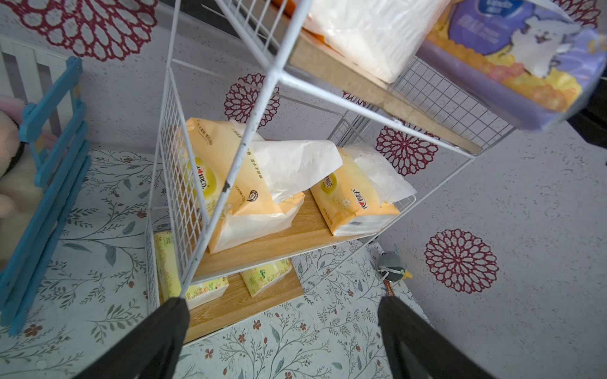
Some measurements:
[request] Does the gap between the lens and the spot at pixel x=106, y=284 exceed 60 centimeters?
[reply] nope
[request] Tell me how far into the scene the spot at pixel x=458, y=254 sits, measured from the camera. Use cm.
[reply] 65.5 centimeters
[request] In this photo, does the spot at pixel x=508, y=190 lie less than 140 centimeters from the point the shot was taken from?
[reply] yep
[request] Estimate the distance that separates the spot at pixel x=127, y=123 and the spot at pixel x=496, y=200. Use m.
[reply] 0.979 meters
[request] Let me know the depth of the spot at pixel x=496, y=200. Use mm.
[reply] 584 millimeters
